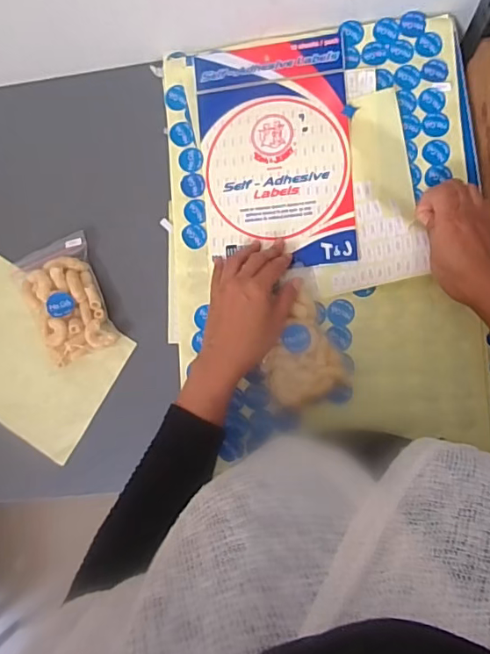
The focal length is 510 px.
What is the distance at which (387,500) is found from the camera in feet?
0.950

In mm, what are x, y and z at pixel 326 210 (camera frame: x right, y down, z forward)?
(88, -126, 547)

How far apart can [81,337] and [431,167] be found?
421mm

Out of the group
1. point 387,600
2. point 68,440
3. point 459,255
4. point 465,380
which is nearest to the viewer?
point 387,600

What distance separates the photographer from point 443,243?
1.547 feet

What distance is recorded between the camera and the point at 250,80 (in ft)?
1.863

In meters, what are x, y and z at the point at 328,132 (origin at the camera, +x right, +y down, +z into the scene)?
(0.091, -0.211, 0.547)

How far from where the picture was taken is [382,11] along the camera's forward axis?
54.6 centimetres

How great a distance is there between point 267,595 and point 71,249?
0.438m

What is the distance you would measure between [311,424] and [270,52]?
413mm

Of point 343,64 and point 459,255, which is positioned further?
point 343,64

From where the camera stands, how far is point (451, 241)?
0.467 metres

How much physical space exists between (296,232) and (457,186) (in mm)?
167

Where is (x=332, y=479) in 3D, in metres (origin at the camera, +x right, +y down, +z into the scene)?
(0.053, 0.093, 0.308)

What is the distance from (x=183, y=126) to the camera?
579 mm

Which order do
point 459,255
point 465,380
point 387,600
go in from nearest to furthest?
point 387,600 < point 459,255 < point 465,380

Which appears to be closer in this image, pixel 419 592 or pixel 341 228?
pixel 419 592

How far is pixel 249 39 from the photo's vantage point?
0.568 meters

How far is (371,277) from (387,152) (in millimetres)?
135

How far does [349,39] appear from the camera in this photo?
55.6 centimetres

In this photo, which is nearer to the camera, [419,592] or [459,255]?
[419,592]

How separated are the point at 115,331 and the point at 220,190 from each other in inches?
7.75

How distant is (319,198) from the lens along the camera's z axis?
0.549m
